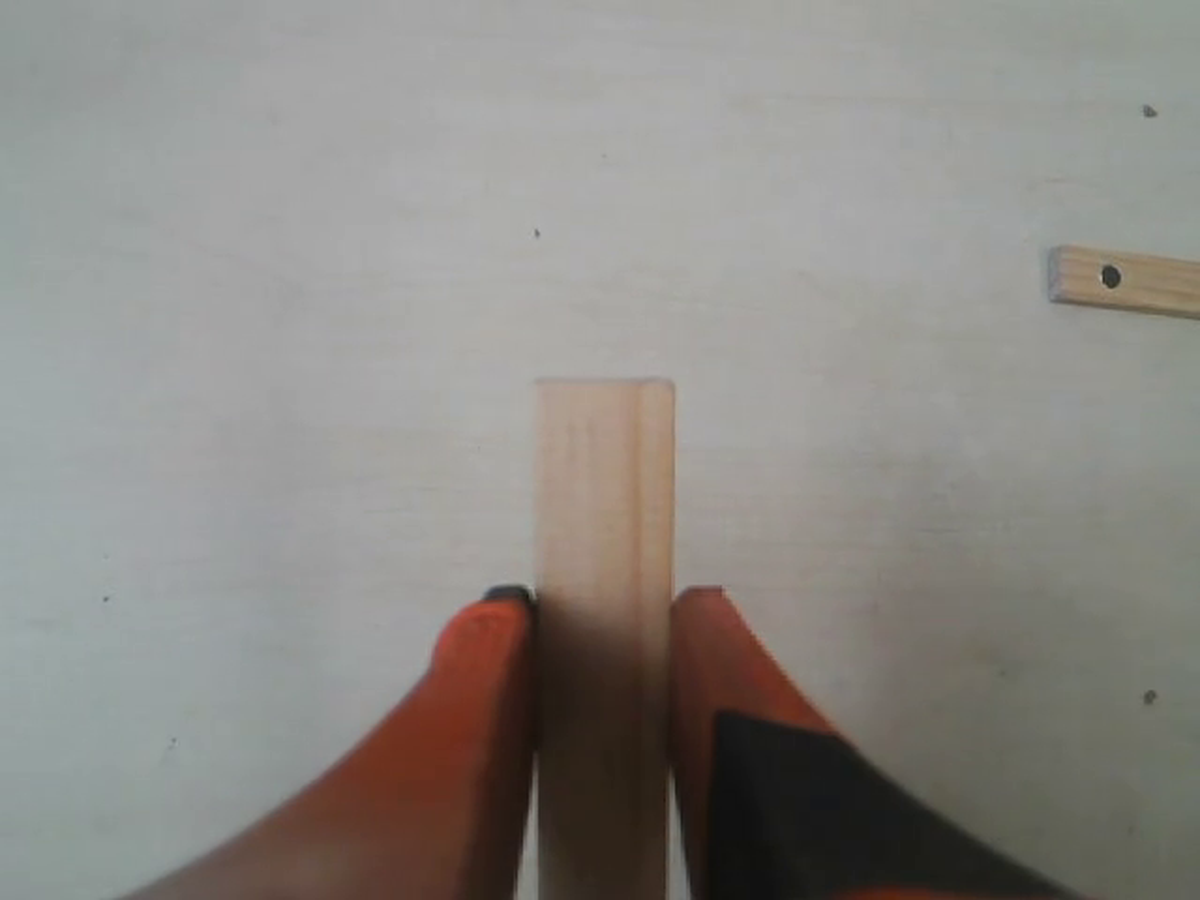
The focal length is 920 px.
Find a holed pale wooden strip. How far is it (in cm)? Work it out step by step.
Location: (1122, 282)
Opposite edges: (1120, 311), (1127, 253)
Span in pixels = √((1127 - 1120)² + (311 - 253)²) = 58 px
Real span ≈ 2.0 cm
Distance = focal length × real span / span in pixels = 920 × 2.0 / 58 = 31.7 cm
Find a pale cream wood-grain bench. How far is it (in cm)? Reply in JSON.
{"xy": [282, 282], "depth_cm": 26.2}
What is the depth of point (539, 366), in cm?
27.4
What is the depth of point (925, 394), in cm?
30.0
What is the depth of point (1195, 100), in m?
0.345
